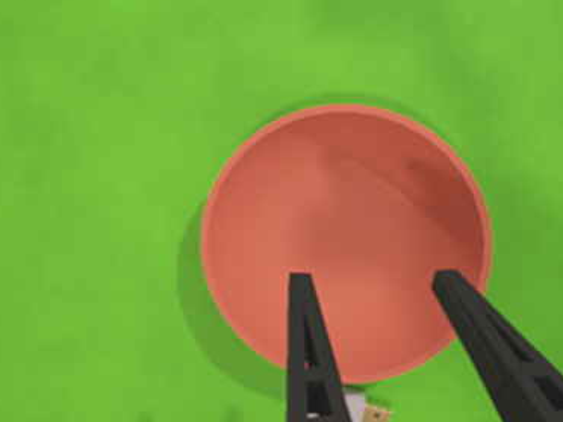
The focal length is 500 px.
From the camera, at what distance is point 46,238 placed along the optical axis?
0.794 feet

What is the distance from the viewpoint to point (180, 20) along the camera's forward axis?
0.226 metres

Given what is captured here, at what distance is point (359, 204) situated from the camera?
0.230 m

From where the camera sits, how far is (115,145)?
235 millimetres

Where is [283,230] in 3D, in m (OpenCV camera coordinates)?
(0.000, 0.009, 0.233)

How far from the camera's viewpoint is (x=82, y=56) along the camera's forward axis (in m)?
0.229

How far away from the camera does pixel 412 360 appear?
0.697ft

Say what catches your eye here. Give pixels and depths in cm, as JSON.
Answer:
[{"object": "bowl", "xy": [348, 230], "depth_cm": 23.2}]

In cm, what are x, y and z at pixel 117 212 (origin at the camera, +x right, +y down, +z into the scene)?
(-8.1, 0.1, 23.9)

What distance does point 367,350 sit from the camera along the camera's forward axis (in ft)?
0.733

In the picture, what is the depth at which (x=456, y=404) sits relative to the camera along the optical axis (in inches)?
9.63
